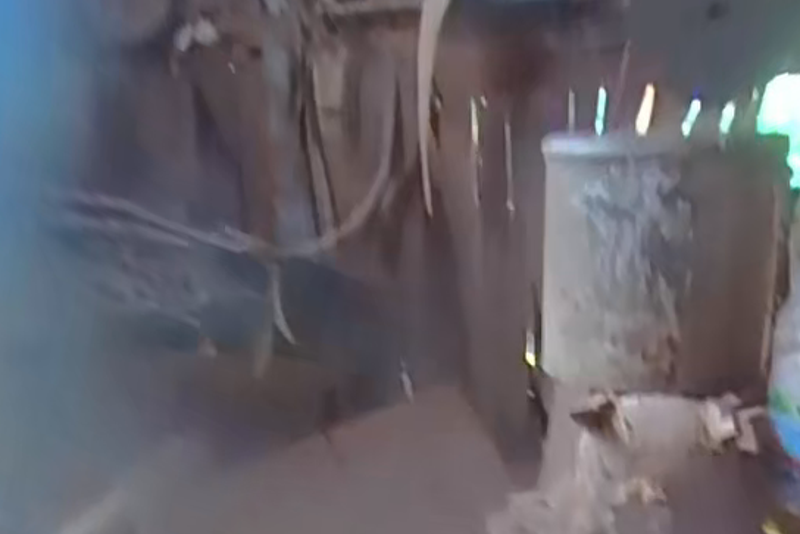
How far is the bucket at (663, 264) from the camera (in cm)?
67.0
